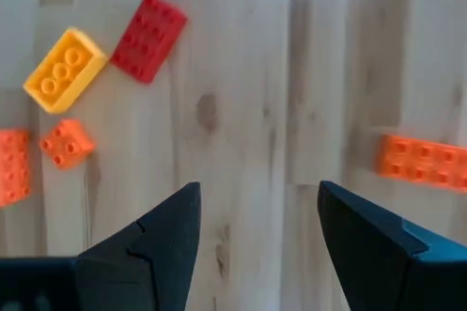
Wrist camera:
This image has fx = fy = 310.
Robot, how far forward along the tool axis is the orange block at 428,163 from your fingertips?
101 millimetres.
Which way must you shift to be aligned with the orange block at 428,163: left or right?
Right.
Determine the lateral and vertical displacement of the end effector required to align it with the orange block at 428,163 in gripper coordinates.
Right 127 millimetres and down 33 millimetres.
